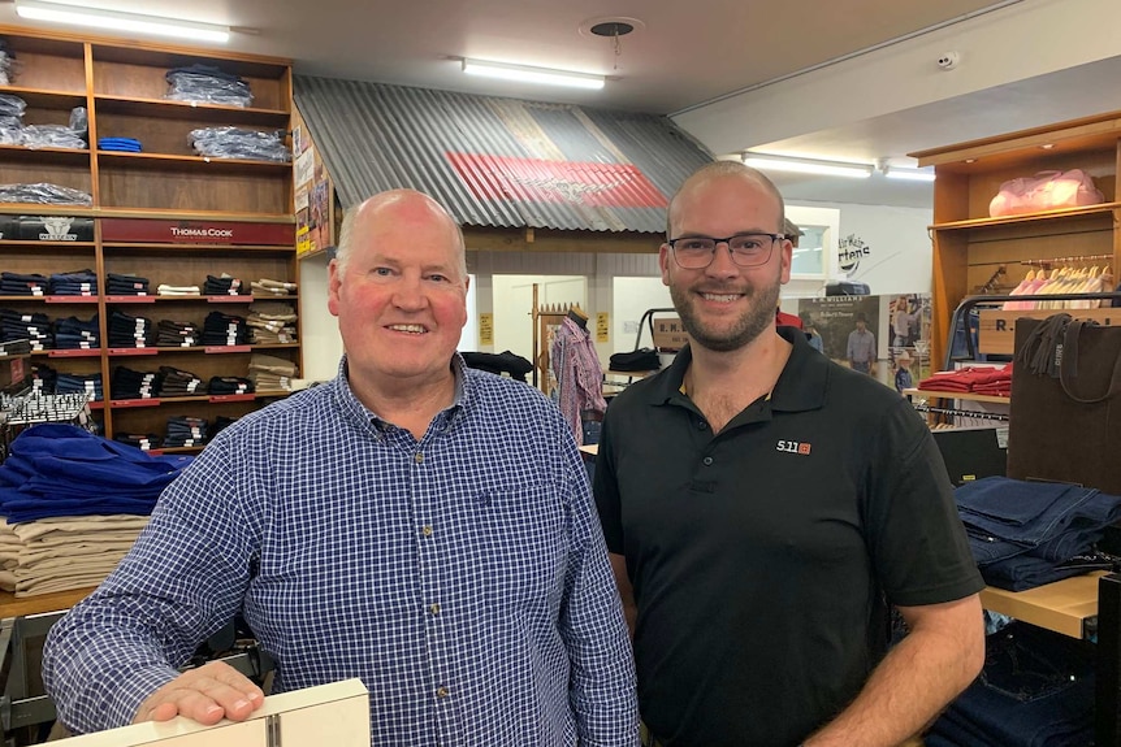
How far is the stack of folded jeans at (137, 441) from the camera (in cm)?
584.8
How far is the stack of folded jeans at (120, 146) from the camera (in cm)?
569.9
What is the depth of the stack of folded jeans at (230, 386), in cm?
606.2
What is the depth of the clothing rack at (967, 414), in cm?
299.7
